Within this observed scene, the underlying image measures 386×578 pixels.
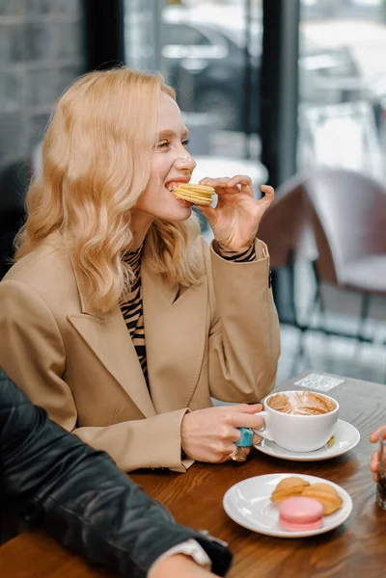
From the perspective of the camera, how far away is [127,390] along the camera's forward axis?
69.1 inches

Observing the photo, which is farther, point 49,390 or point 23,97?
point 23,97

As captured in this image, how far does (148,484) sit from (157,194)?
68 cm

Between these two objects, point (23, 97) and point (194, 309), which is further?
point (23, 97)

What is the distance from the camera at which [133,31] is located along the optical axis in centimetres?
497

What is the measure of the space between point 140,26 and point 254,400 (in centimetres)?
351

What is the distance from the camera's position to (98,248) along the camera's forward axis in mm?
1797

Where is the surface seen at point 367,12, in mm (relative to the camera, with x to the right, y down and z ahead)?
(905, -1441, 4461)

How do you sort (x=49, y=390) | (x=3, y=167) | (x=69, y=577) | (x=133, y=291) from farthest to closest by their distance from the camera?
(x=3, y=167)
(x=133, y=291)
(x=49, y=390)
(x=69, y=577)

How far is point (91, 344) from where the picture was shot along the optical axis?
67.4 inches

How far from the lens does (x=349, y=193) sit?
161 inches

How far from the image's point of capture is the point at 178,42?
4891mm

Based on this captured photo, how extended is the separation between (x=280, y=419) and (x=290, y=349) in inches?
122

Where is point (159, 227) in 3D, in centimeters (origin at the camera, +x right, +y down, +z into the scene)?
(-8, -15, 204)

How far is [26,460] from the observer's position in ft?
4.35

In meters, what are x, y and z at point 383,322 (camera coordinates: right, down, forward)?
(1.04, 0.18, 4.71)

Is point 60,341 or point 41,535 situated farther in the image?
point 60,341

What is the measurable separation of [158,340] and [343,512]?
73 centimetres

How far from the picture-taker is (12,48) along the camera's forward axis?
4.39 m

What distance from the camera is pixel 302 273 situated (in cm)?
495

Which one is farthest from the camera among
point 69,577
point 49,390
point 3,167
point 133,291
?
point 3,167

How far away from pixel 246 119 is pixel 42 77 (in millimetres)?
1131

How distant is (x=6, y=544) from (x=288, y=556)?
41 cm
